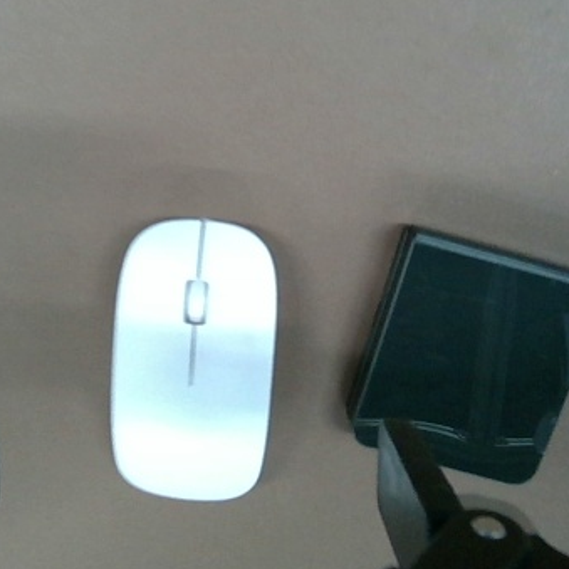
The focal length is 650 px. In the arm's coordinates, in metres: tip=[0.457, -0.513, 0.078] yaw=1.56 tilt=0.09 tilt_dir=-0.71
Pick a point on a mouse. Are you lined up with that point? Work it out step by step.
Mouse: pixel (195, 299)
Where the gripper would land: (209, 360)
Error right in the image ≈ -0.004 m
Error up in the image ≈ 0.022 m
Image right, in the arm's axes = (cos(yaw), sin(yaw)) = (cos(1.56), sin(1.56)) = (0.011, 1.000)
Image up, in the arm's axes = (-sin(yaw), cos(yaw)) = (-1.000, 0.011)
Move = error right × image right + error up × image up = -0.004 × (0.011, 1.000) + 0.022 × (-1.000, 0.011) = (-0.022, -0.004) m
Target = tip + move = (0.457, -0.513) + (-0.022, -0.004) = (0.435, -0.517) m
Distance to move = √((-0.022)² + (-0.004)²) = 0.022 m
Lined up (within 0.02 m)? 0.022 ≥ 0.02, so no
